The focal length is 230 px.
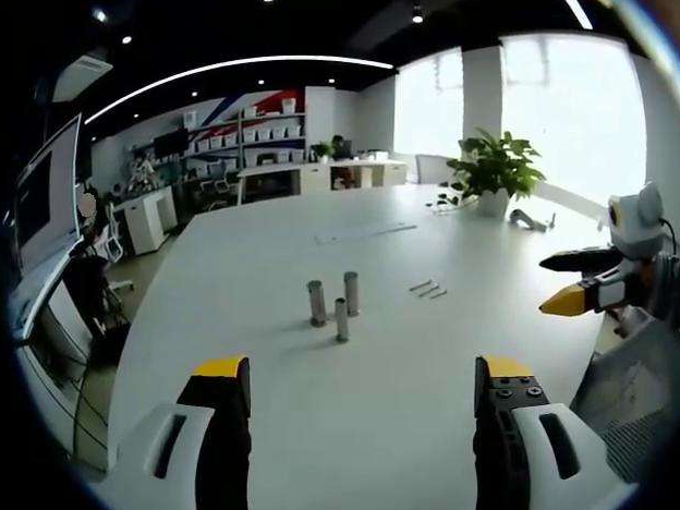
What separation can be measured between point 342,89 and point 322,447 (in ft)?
20.653

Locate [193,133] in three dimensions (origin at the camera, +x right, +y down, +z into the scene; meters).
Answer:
(-3.504, -2.842, 4.084)

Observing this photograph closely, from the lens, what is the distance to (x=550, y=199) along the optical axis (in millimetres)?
1609

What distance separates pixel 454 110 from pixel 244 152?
4282mm

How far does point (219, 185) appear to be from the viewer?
4.212 m

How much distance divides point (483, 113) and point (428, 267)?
9.255 feet

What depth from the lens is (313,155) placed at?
348.3 centimetres

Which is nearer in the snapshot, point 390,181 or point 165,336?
point 165,336

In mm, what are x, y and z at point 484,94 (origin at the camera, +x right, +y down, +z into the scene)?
(1714, -1995, 1898)

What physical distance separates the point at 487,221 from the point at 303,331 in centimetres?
76.3

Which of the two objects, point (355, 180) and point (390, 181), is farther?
point (355, 180)

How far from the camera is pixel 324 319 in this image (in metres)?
0.317

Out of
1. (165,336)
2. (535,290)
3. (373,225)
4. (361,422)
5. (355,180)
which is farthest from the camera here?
(355,180)

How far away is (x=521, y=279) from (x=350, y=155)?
12.536 feet

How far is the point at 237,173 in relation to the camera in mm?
4318

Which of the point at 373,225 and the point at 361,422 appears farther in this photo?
the point at 373,225

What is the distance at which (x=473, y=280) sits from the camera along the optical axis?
396mm

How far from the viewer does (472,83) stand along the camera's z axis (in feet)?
6.514

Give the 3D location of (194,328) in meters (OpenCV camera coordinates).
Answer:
(-0.234, 0.115, 0.303)

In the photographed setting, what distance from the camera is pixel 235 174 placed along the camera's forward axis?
4.304 meters

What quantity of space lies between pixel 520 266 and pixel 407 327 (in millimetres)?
369

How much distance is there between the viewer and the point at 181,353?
25.4 centimetres

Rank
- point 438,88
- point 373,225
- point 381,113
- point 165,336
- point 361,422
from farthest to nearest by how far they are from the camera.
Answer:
1. point 381,113
2. point 438,88
3. point 373,225
4. point 165,336
5. point 361,422
